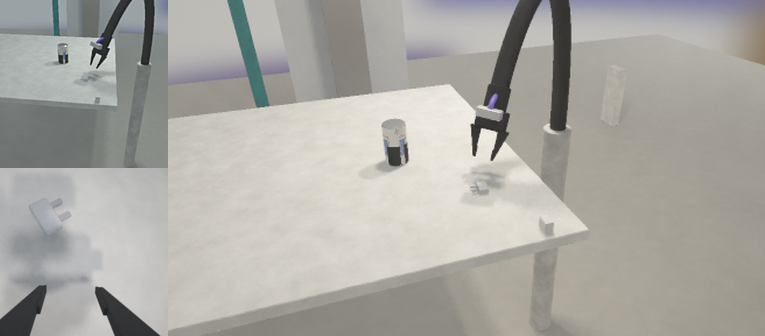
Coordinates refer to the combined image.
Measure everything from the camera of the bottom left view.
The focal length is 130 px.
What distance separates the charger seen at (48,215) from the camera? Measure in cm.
Maybe 15.5 cm.
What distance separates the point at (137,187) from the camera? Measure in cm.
Maybe 21.6 cm.
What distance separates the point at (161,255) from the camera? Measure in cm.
Maybe 20.0 cm.
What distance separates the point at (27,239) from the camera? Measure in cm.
Maybe 15.9 cm.
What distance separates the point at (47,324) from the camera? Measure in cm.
Maybe 14.5 cm.
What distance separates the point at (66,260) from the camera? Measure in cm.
Maybe 16.5 cm.
